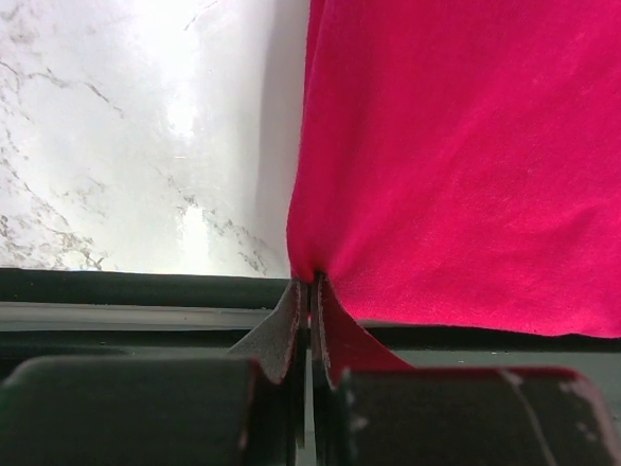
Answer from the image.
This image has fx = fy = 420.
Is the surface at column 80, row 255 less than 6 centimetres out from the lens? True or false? False
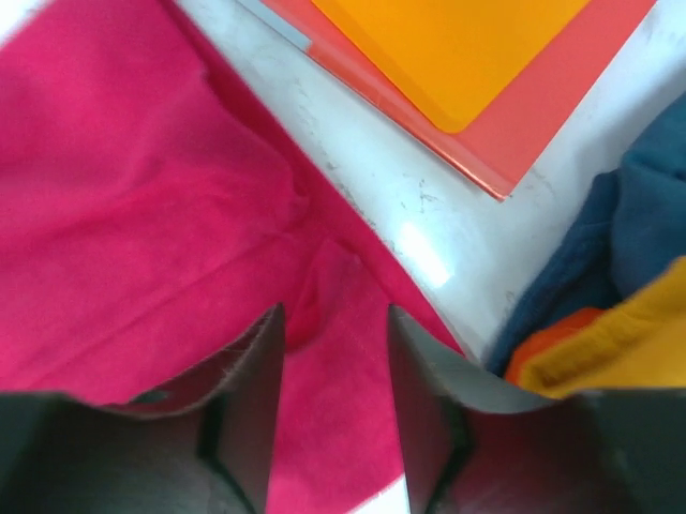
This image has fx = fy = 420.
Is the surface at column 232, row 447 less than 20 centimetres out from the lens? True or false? True
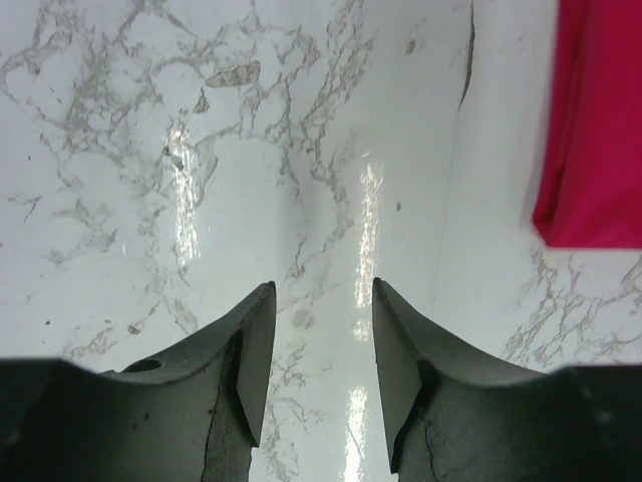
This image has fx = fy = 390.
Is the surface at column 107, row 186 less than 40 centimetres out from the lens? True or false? True
